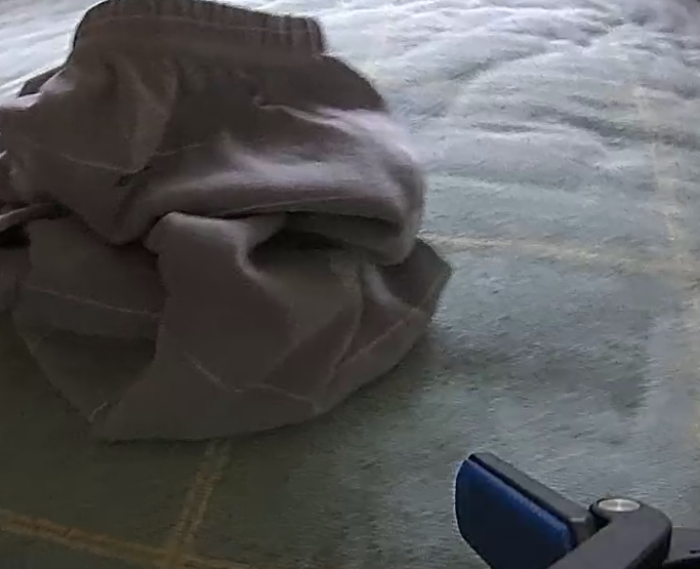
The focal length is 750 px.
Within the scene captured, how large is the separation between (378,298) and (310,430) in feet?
0.15

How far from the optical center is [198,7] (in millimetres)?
221

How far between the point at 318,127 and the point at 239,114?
0.03 metres

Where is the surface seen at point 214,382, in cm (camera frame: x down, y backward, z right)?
(2.8, -21.5, -3.8)

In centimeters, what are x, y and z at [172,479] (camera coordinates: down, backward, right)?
(5.8, -21.8, -5.2)

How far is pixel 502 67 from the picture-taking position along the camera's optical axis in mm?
438

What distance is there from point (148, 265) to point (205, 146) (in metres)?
0.04

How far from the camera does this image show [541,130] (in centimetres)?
37.4

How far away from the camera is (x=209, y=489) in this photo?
21.6cm

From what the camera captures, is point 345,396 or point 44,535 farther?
point 345,396

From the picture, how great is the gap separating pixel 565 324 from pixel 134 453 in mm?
153

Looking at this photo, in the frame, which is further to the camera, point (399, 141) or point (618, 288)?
point (618, 288)

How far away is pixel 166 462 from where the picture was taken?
0.731 feet

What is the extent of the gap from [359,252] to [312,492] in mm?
72

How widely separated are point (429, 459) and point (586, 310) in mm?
89

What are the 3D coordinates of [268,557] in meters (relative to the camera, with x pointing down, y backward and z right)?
(0.076, -0.203, -0.021)

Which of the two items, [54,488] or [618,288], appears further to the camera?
[618,288]

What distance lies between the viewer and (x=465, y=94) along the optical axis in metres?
0.41

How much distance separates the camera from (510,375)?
9.85 inches

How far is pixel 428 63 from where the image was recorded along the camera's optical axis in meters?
0.44

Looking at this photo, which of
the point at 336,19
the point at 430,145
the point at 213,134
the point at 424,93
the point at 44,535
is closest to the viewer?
the point at 44,535

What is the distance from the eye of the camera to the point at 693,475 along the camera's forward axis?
221mm

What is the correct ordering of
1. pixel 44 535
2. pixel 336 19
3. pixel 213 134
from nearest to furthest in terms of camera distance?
pixel 44 535 → pixel 213 134 → pixel 336 19
